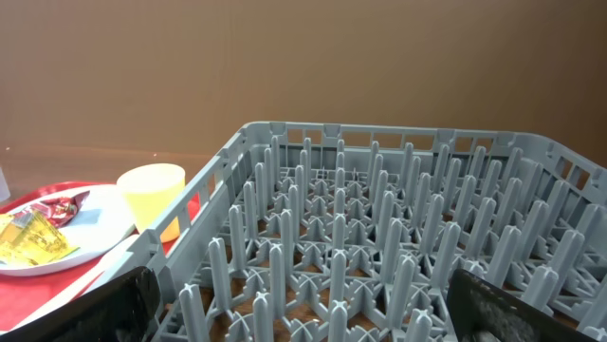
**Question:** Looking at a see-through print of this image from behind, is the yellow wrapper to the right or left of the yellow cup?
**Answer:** right

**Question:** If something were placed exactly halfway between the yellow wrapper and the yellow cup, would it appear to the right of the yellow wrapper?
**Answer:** yes

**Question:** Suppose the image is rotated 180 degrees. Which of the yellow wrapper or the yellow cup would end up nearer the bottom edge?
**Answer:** the yellow cup

